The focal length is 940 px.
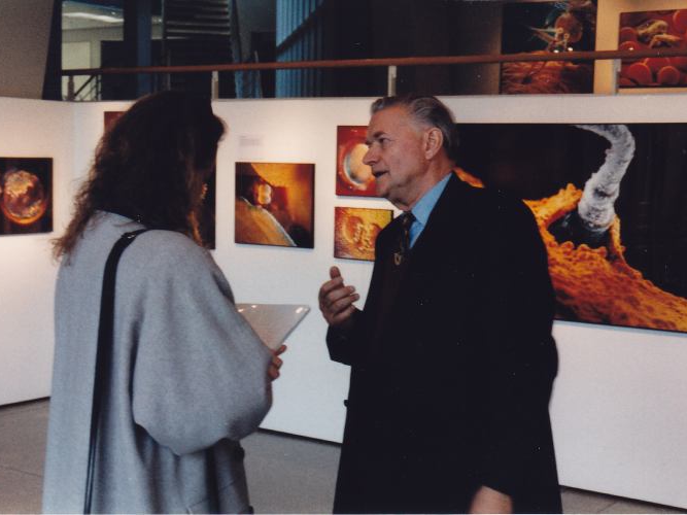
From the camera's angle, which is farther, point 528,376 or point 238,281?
point 238,281

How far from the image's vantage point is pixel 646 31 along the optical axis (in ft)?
30.1

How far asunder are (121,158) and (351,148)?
4.60 meters

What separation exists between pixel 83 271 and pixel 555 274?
4.24m

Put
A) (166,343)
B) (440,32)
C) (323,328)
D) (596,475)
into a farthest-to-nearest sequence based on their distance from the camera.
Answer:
(440,32), (323,328), (596,475), (166,343)

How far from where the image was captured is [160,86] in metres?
9.70

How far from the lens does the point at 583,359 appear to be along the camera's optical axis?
6004mm

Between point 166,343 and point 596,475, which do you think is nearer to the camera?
point 166,343

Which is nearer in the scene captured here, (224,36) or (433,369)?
(433,369)

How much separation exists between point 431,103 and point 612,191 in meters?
3.32

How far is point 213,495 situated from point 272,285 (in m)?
5.12

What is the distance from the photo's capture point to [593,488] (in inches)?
238

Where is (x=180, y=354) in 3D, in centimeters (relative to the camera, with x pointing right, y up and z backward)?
(-37, -22, -211)

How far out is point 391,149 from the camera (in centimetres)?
276

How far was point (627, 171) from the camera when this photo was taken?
18.8 feet

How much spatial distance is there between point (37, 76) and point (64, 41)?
321 inches

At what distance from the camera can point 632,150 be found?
5702mm

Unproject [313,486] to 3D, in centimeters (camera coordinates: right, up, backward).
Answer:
(-19, -149, -610)

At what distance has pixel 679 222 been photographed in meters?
5.59

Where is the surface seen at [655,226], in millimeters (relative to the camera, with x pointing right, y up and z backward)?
(1886, 190, -5647)

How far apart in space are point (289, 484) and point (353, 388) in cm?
358

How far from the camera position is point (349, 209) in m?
6.86

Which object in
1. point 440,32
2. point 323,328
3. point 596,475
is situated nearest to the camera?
point 596,475
